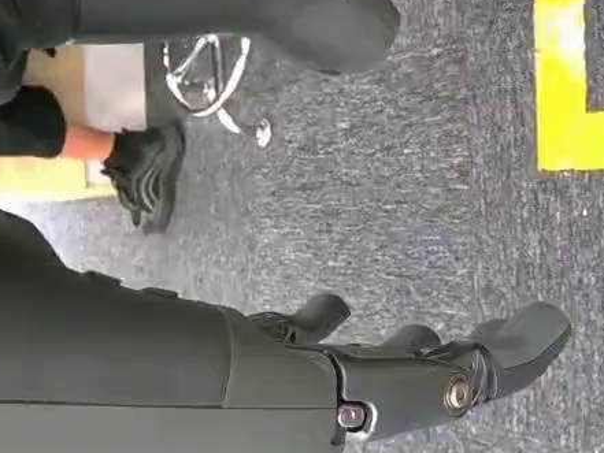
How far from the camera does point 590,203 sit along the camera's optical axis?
0.66 m

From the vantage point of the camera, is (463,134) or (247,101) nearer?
(463,134)

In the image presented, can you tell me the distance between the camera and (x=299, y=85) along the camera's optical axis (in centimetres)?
106.9

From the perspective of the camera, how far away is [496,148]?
760 millimetres

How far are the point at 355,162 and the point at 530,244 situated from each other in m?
0.35

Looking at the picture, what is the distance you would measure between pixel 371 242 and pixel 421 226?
0.361 ft

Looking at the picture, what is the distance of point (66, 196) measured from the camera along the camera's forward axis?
6.100ft

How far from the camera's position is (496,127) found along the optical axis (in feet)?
2.49

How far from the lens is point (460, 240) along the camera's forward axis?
0.82 m

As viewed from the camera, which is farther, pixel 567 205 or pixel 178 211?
pixel 178 211

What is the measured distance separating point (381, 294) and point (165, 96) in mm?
768

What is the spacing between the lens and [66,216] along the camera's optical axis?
2.06 meters

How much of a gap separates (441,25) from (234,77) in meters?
0.49

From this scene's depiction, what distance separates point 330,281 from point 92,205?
41.44 inches

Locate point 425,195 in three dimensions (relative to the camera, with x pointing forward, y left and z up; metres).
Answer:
(0.866, -0.184, 0.047)

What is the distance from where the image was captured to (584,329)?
2.209 ft

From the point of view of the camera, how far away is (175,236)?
1473mm

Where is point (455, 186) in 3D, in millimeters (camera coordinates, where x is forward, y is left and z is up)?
(819, -218, 57)

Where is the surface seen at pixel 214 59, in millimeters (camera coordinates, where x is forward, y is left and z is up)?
(1259, 172, 342)

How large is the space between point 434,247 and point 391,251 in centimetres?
9.1

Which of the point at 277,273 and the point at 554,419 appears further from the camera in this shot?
the point at 277,273
